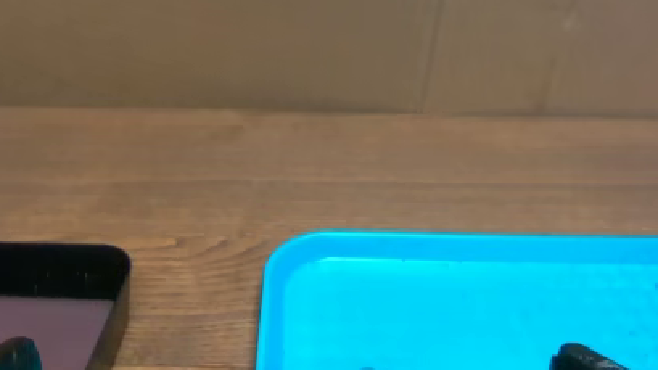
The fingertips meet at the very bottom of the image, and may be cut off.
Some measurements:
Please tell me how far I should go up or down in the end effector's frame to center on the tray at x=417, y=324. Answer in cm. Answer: 15.1 centimeters down.
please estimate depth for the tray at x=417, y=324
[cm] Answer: 32.6 centimeters.
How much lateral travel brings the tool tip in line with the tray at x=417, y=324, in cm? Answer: 7.6 centimeters to the right.
